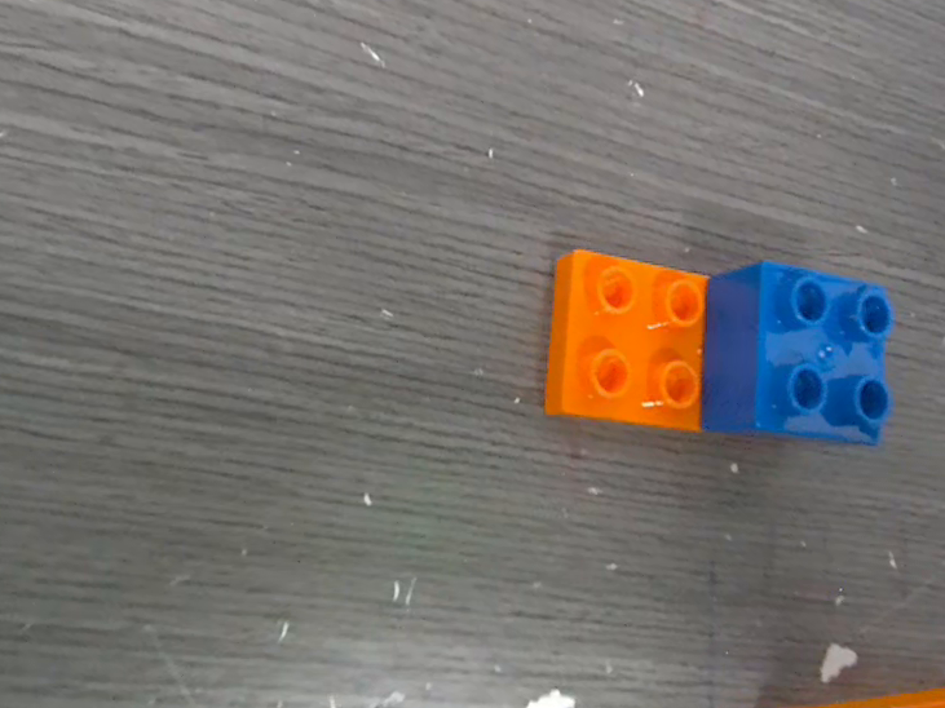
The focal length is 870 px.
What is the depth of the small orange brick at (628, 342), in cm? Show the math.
Physical span ≈ 3.1 cm
Edge pixels: (621, 419), (636, 263)
Span in pixels = √((636 − 621)² + (419 − 263)²) = 157 px
Distance from the camera = focal length × physical span ÷ span in pixels = 870 × 3.1 ÷ 157 = 17.2 cm
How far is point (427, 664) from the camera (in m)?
0.167
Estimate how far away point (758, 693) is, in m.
0.194
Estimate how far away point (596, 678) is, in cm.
18.0
